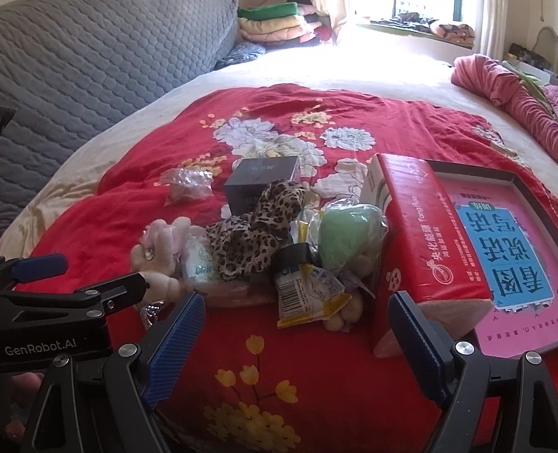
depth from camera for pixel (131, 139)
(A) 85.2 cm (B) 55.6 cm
B
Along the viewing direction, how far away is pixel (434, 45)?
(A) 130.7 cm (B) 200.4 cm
B
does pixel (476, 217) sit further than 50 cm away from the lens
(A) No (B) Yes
A
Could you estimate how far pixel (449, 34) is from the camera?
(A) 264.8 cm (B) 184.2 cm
B
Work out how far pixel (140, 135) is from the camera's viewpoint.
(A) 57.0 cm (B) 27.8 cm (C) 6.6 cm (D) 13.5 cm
A
